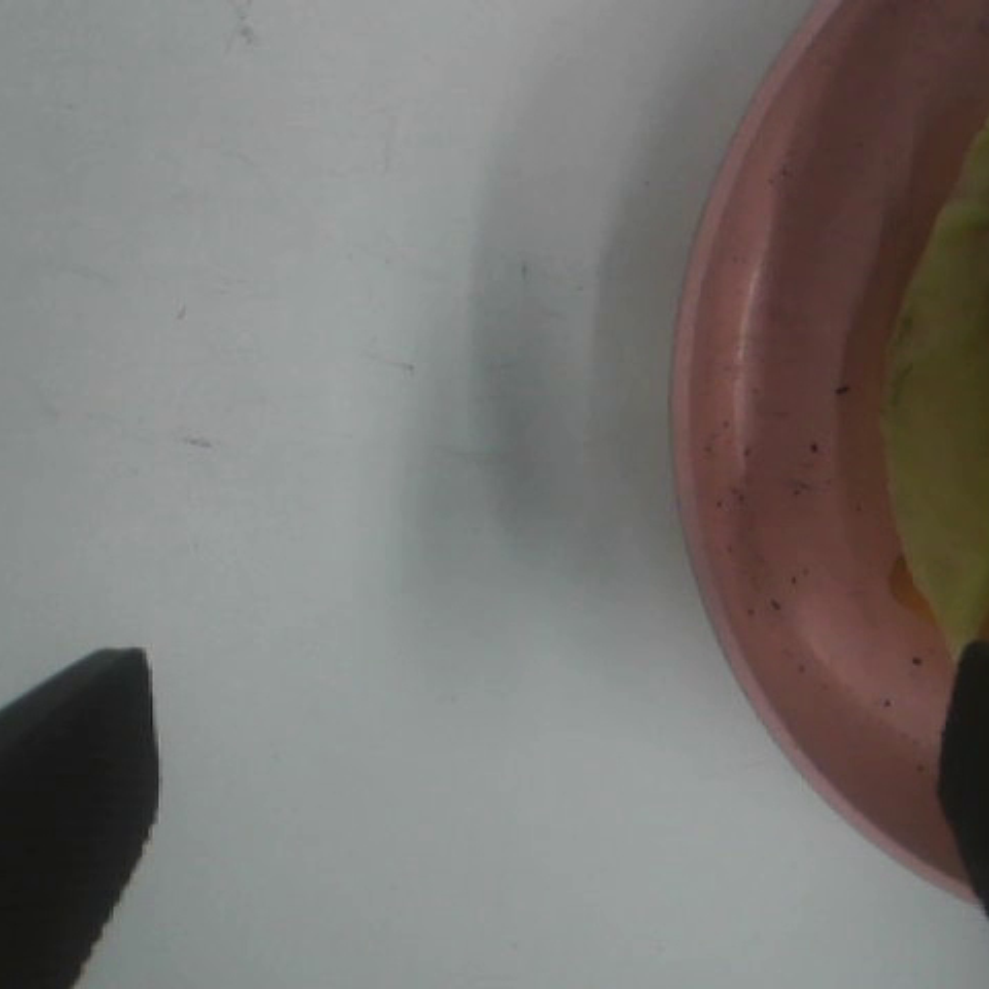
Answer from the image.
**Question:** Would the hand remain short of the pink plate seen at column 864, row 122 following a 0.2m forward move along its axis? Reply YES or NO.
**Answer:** NO

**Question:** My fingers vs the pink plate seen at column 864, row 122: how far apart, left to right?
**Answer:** right by 0.061m

